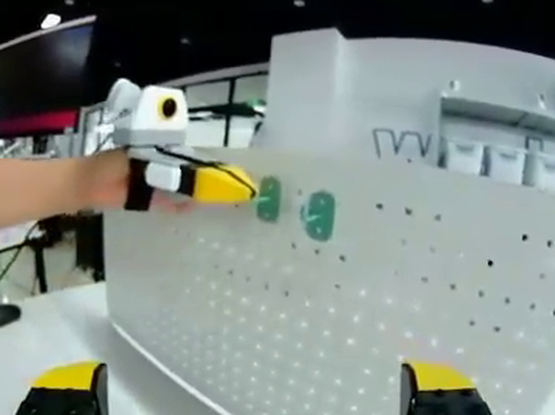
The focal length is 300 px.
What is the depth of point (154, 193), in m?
0.33
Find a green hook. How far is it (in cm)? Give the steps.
Position in the image: (268, 198)
Edges: (265, 220), (272, 177)
Span in the image = √((272 - 265)² + (220 - 177)²) = 44 px
Physical span ≈ 4.3 cm
Depth = focal length × physical span / span in the image = 300 × 4.3 / 44 = 29.3 cm
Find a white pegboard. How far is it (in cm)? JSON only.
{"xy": [363, 331], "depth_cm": 25.3}
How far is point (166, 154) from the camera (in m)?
0.30
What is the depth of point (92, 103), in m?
4.98
